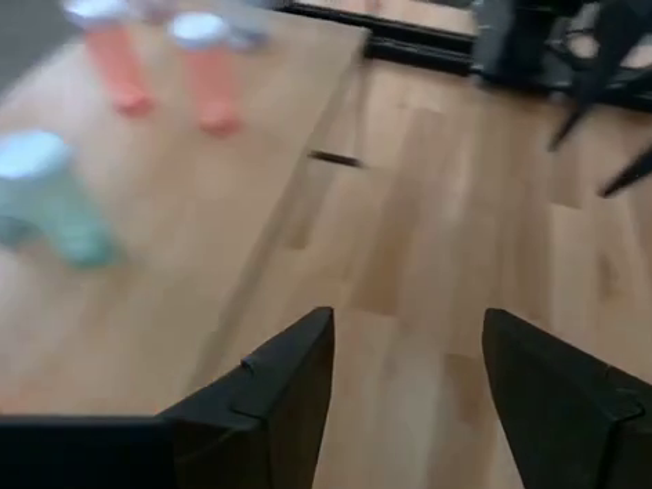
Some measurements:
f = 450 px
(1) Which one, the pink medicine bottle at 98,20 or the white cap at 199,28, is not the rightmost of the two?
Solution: the pink medicine bottle
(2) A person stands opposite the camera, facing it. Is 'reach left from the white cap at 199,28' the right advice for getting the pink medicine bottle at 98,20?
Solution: no
